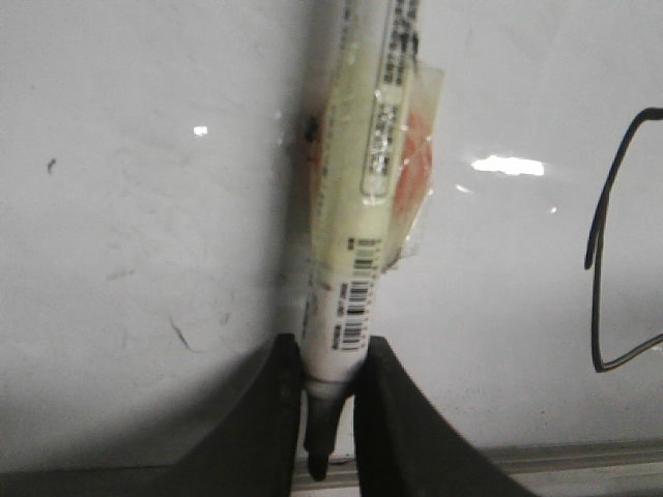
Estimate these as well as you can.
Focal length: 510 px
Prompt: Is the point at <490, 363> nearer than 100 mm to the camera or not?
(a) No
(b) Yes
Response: (a)

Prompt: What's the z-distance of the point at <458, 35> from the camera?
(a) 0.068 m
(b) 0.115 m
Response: (b)

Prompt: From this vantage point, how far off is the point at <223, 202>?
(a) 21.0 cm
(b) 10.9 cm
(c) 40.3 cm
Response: (b)

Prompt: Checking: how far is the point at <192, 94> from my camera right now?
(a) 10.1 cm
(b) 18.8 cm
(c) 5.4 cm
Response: (a)

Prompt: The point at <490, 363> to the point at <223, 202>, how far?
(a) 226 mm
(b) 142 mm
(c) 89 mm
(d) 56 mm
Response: (c)

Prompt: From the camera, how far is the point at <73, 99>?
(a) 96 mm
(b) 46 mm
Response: (a)

